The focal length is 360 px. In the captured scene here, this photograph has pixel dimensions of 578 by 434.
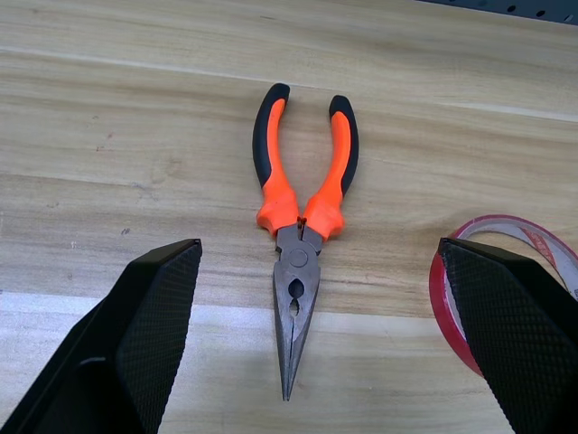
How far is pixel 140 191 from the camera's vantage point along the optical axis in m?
0.19

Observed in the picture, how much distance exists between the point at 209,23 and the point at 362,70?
112 mm

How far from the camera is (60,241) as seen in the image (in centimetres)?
17.4

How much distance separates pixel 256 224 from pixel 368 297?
0.225 feet

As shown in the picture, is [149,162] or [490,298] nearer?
[490,298]

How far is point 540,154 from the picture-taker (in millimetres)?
237

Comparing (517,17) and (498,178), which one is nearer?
(498,178)

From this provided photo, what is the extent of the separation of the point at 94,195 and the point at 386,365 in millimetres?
172

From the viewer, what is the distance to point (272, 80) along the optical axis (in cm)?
22.9

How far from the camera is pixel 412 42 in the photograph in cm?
26.5

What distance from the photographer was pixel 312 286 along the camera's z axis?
163 mm

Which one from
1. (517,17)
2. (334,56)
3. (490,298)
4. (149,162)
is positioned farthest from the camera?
(517,17)

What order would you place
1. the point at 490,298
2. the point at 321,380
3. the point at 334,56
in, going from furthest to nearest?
1. the point at 334,56
2. the point at 321,380
3. the point at 490,298

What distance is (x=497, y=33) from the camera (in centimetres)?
28.4

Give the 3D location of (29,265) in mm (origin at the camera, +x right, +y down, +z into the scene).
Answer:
(-122, 23, 166)

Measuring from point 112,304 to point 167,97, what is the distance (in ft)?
0.58

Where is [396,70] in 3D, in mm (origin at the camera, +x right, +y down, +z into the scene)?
(78, -103, 250)

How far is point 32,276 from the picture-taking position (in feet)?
0.54

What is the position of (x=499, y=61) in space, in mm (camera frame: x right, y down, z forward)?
(165, -120, 271)

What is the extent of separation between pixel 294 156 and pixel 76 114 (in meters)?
0.13

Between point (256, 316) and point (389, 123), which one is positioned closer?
point (256, 316)

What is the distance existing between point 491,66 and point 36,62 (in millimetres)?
314

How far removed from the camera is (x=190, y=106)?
211 mm
